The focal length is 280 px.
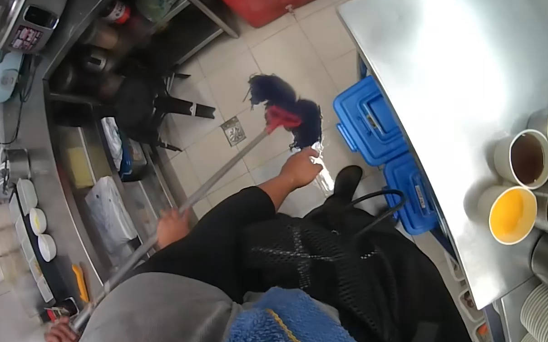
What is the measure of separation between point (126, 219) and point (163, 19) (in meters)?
0.869

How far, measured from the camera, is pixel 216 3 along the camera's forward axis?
4.555ft

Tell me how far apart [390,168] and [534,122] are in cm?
54.4

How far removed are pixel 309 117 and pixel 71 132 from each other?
1.243m

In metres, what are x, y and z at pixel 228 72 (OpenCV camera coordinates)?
(-0.277, -0.555, 1.524)

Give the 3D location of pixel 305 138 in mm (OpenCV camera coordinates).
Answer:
(158, -165, 1428)

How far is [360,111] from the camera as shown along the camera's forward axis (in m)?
0.866

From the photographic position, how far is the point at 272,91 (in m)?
1.430

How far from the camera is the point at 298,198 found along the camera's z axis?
1098mm

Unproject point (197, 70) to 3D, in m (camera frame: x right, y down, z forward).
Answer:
(-0.479, -0.598, 1.573)

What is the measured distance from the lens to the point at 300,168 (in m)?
0.588

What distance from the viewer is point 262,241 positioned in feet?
0.861

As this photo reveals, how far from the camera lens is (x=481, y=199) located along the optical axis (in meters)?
0.441

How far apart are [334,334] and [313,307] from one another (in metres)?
0.016

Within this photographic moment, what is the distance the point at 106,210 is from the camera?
3.389 feet

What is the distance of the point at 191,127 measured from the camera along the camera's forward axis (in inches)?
63.34
